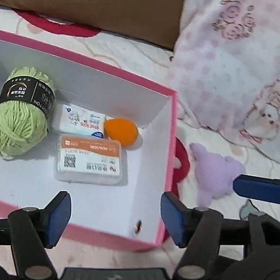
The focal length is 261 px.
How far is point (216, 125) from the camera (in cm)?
45.7
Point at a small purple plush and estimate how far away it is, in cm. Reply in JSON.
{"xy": [215, 174], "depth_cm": 39.8}
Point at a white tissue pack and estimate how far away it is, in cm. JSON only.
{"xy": [82, 120], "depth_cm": 37.5}
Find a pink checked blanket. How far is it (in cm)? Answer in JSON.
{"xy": [278, 50], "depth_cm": 37.1}
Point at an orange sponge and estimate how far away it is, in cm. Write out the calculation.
Location: (122, 129)
Opposite edges: (106, 120), (136, 140)
Size in pixels = √((136 - 106)² + (140 - 120)²) = 36 px
Physical size ≈ 5.3 cm
Distance from the camera = focal length · physical size / size in pixels = 261 · 5.3 / 36 = 38.4 cm
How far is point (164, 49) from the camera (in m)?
0.512
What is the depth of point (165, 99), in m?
0.353
